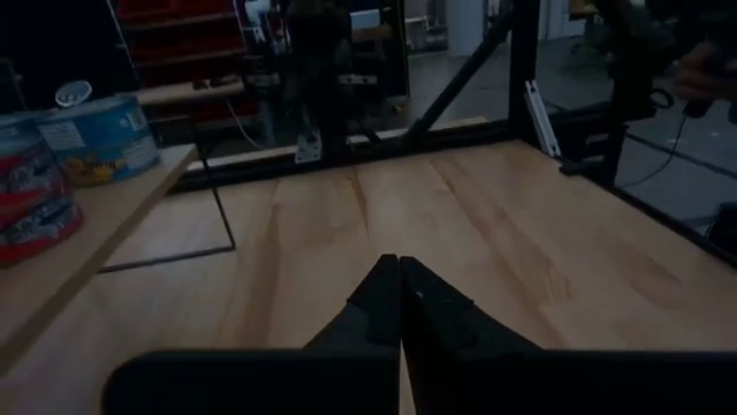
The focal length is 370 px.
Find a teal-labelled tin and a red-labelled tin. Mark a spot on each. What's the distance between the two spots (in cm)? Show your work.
Teal-labelled tin: pixel (96, 133), depth ≈ 32.3 cm
Red-labelled tin: pixel (39, 211), depth ≈ 23.4 cm
Gap across the image ≈ 7.5 cm
Depth gap = 32.3 − 23.4 = 8.9 cm
Straight-line distance = √(gap across the image² + depth gap²) = √(7.5² + 8.9²) = 11.6 cm
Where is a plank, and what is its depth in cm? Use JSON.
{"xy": [42, 283], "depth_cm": 20.5}
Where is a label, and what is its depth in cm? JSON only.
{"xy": [62, 137], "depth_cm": 31.5}
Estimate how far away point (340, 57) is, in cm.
45.4
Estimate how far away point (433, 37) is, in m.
4.509
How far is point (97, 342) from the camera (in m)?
0.365
